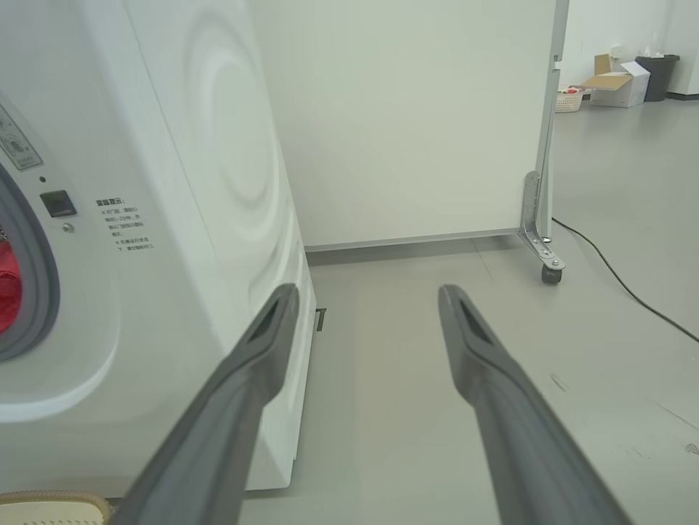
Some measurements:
Input: What distance is the surface at [170, 205] from the camera at?
Output: Depth: 0.295 m.
Input: What distance is the surface at [622, 414] from the camera at?
Output: Depth: 0.569 m.
Input: What distance is the surface at [183, 167] from the camera at?
Output: Depth: 0.323 m.
Input: What distance is the surface at [455, 474] from the camera at?
Output: Depth: 0.523 m.
